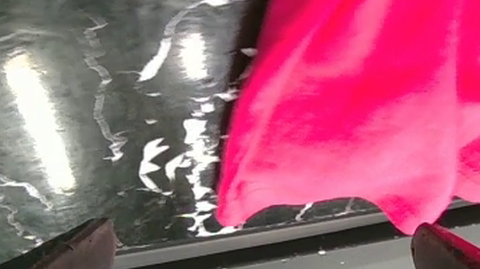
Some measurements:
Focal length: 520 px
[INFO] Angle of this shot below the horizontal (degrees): 38
